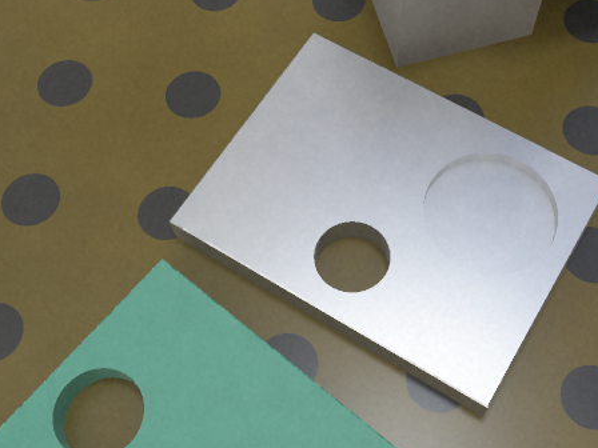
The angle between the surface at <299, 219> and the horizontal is 0°.
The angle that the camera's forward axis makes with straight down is 24°.
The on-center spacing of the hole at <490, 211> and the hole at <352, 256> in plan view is 2 inches.
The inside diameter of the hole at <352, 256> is 1 inch.
